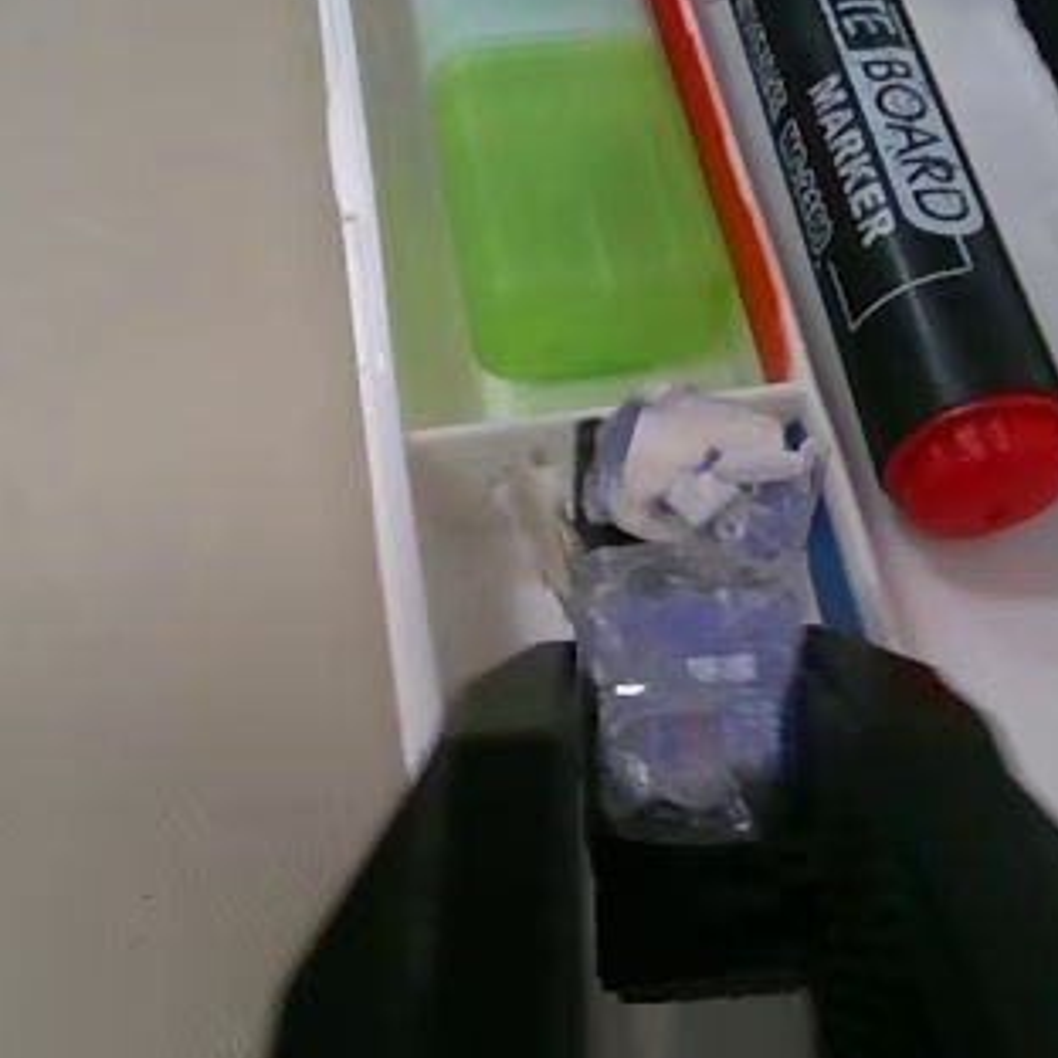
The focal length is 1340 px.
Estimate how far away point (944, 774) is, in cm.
7.7
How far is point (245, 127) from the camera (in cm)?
16.1
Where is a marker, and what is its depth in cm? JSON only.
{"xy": [964, 401], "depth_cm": 12.0}
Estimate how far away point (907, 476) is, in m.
0.125
